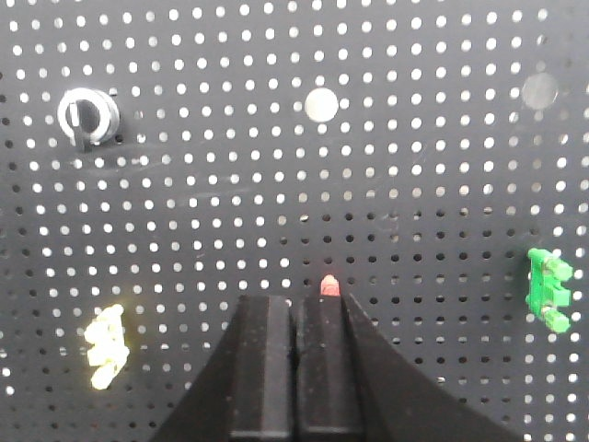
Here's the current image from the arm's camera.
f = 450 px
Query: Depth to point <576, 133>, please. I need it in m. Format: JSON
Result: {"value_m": 0.306}
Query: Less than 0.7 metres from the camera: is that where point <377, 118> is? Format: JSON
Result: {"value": true}
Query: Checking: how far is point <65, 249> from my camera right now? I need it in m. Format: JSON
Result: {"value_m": 0.339}
